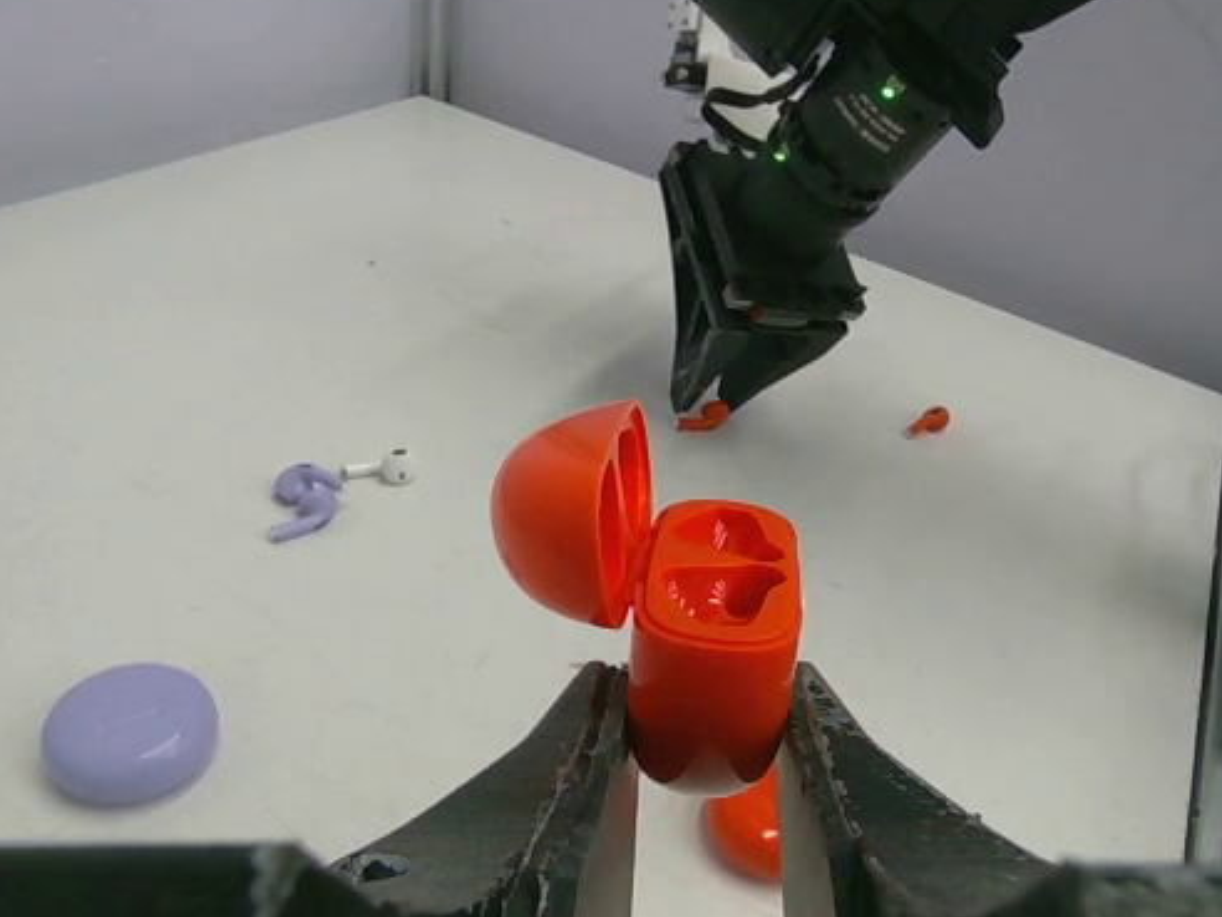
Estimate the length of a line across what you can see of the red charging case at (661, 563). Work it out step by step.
Real size ≈ 4.8 cm
Opposite edges: (564, 420), (779, 739)
Size in pixels = sqrt((779 - 564)^2 + (739 - 420)^2) = 385 px
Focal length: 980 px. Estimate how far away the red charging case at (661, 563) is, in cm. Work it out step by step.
Depth = focal length * real size / size in pixels = 980 * 4.8 / 385 = 12.2 cm
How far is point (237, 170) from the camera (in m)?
0.66
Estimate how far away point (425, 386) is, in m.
0.50
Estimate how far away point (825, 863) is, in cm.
8.1
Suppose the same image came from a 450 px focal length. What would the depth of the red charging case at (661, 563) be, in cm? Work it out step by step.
Depth = focal length * real size / size in pixels = 450 * 4.8 / 385 = 5.6 cm
